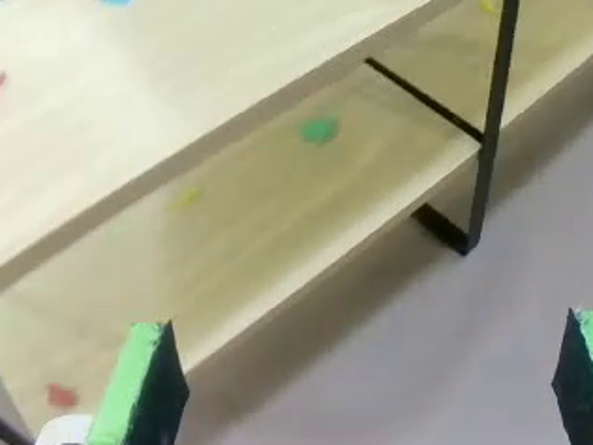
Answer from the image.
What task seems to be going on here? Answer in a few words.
Possibly picking up small colored items

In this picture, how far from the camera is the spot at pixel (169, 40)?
36.0 cm

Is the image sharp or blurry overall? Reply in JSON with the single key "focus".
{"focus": "blurry"}

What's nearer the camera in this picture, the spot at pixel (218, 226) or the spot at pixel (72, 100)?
The spot at pixel (72, 100)

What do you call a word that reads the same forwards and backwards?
A word that reads the same forwards and backwards is called a palindrome.

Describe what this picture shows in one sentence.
A tilted, close view shows a pale wooden two-level shelf or table with a black frame, with small colored items on it and green-and-black gripper fingers at the bottom edge.

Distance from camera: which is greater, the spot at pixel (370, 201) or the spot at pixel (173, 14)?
The spot at pixel (370, 201)

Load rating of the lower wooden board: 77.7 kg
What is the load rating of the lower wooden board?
The lower wooden board has a load rating of 77.7 kg.

